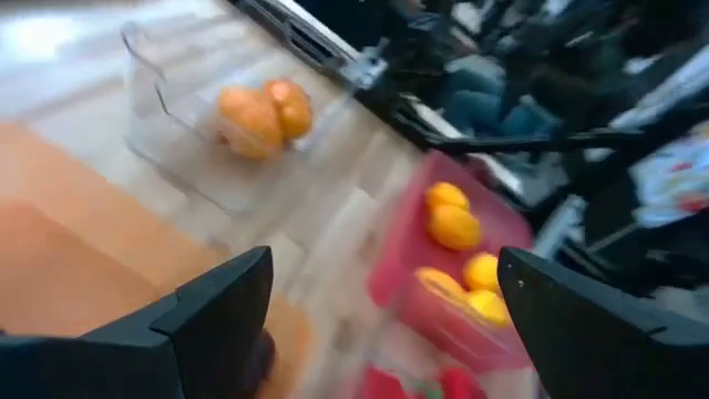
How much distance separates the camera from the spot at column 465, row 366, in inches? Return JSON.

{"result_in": 15.5}

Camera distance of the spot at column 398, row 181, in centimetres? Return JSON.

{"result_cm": 54.8}

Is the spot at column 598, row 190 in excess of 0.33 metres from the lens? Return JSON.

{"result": true}

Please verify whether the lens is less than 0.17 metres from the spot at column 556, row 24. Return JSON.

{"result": false}

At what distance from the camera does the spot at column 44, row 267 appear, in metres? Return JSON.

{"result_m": 0.248}

